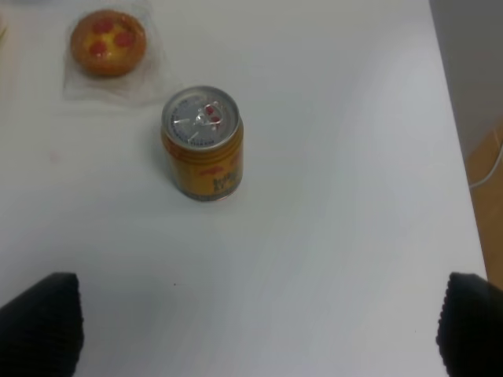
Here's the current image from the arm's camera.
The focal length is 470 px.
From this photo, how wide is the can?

6 centimeters

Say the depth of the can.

36 centimeters

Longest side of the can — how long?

10 centimeters

